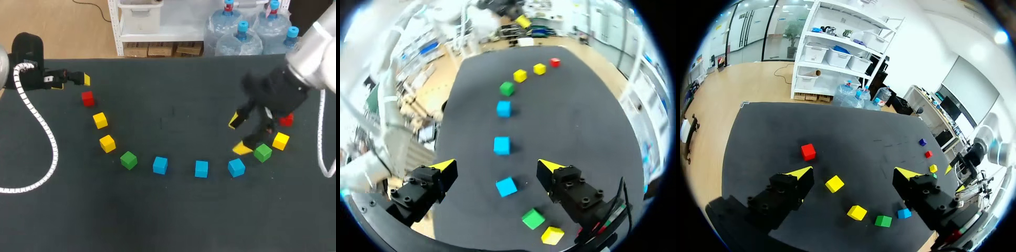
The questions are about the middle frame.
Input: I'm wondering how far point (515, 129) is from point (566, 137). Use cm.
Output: It's about 13.1 centimetres.
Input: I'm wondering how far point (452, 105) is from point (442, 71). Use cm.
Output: It's about 266.1 centimetres.
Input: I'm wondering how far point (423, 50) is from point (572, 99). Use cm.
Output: It's about 467.7 centimetres.
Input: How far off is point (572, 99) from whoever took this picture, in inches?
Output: It's roughly 11.4 inches from the lens.
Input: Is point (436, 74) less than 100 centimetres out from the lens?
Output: no
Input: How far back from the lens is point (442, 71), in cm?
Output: Estimated at 232.6 centimetres.
